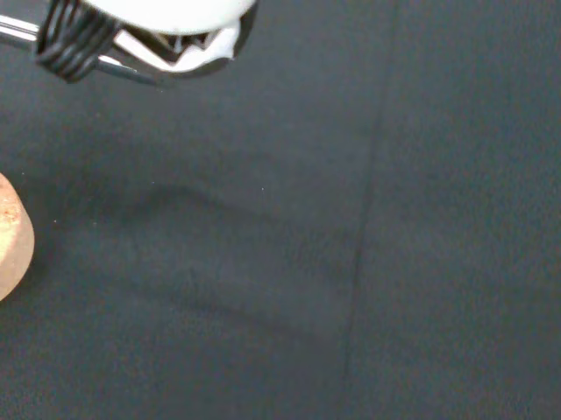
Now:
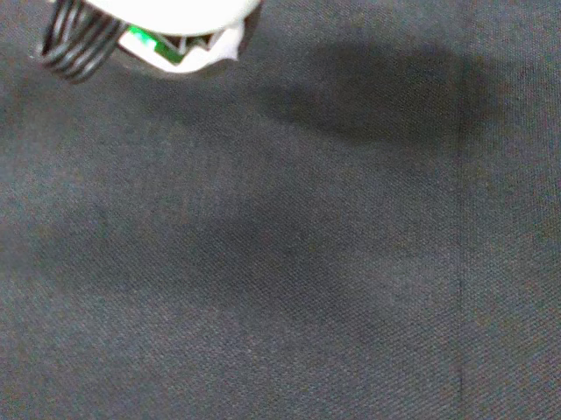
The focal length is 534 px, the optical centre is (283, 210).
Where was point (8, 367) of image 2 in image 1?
[152, 341]
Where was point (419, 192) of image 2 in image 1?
[338, 279]
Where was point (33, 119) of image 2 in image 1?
[155, 218]
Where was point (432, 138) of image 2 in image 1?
[346, 253]
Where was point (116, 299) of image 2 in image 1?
[200, 315]
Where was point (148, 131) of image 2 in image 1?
[213, 232]
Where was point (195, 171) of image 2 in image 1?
[236, 256]
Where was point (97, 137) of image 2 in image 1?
[188, 232]
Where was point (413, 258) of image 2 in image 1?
[332, 309]
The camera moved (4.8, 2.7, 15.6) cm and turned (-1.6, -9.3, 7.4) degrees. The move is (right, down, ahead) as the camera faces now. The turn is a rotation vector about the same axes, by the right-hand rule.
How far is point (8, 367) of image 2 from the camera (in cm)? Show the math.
Same point in image 1: (152, 341)
Lens distortion: small
With the camera's turn undone = (152, 341) rotated by (1.6, 9.3, -7.4) degrees = (258, 332)
Shift in x = 258 - 8 = 250 px
Pixels from centre = 258 - 283 = -25 px
Depth = (focal length * move right - pixels from centre * move ahead) / shift = (534 * 4.8 - (-25) * 15.6) / 250 = (2563.2 - (-390)) / 250 = 2953.2 / 250 = 11.8 cm
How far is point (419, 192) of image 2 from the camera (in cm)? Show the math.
Same point in image 1: (338, 279)
Lens distortion: small
With the camera's turn undone = (338, 279) rotated by (1.6, 9.3, -7.4) degrees = (435, 252)
Shift in y = 252 - 192 = 60 px
Pixels from centre = 252 - 210 = 42 px
Depth = (focal length * move down - pixels from centre * move ahead) / shift = (534 * 2.7 - 42 * 15.6) / 60 = (1441.8 - 655.2) / 60 = 786.6 / 60 = 13.1 cm
